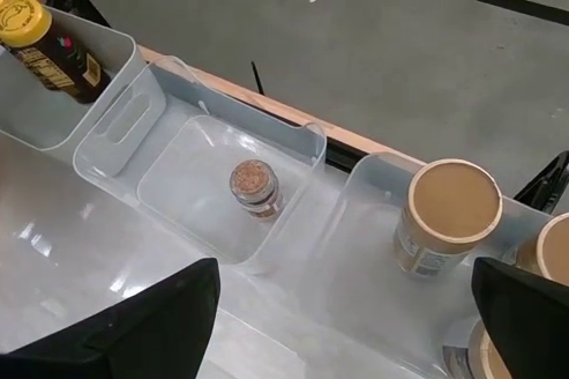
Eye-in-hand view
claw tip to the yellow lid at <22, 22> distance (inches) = 16.8
